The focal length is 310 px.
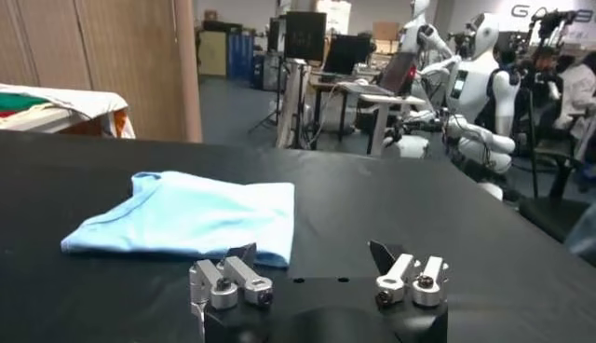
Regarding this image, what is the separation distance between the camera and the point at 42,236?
413 millimetres

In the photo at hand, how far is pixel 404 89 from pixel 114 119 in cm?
148.0

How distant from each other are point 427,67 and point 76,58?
2466 millimetres

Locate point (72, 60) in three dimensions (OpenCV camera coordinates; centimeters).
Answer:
(-130.6, -66.8, 174.1)

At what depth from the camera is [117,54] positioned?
5.767 ft

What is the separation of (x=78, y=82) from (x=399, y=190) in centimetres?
198.6

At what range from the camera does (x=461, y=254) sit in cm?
44.9

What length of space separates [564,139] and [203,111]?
4.260 m

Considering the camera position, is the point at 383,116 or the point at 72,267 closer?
the point at 72,267

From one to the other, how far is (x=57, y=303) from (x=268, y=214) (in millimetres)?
263

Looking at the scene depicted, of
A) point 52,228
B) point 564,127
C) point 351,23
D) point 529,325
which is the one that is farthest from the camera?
point 351,23

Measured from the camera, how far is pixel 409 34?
2653 mm

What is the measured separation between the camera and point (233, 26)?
651.3cm

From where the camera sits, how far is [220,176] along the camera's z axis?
0.622 m

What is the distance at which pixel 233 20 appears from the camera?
254.01 inches

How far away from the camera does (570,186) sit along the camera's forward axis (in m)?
2.793

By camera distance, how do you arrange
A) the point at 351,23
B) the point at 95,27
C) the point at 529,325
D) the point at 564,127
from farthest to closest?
the point at 351,23
the point at 564,127
the point at 95,27
the point at 529,325

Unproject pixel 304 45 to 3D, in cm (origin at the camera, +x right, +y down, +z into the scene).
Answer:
(3.2, -94.5, 220.1)

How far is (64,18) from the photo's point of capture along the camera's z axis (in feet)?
5.378

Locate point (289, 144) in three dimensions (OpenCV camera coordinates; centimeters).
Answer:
(-9.5, -28.8, 279.2)

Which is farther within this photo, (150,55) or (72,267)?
(150,55)

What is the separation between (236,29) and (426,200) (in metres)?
6.886

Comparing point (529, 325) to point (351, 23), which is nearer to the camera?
point (529, 325)
